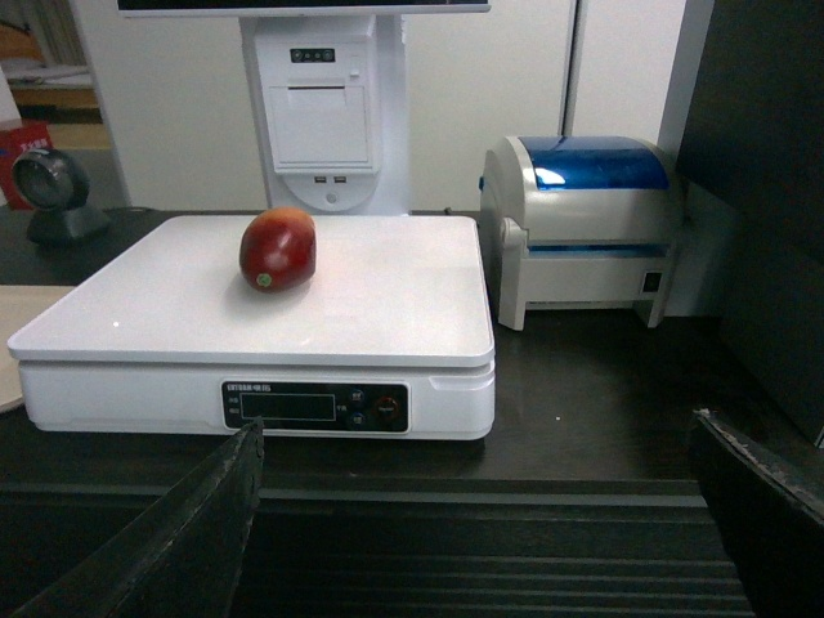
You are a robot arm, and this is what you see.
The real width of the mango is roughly 2 in.
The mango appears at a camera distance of 16 in.
